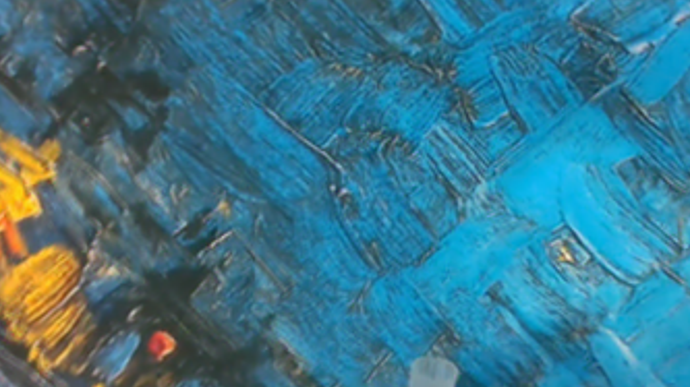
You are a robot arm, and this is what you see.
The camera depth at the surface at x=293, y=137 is 28 centimetres.
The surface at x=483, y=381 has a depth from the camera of 29 centimetres.
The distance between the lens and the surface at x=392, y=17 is 26 centimetres.
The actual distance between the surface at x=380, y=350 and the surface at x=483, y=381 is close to 3 centimetres.
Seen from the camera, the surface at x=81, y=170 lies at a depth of 28 centimetres.
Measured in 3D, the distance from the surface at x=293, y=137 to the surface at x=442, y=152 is 4 centimetres.
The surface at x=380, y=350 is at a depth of 29 centimetres.
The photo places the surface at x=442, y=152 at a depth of 27 centimetres.
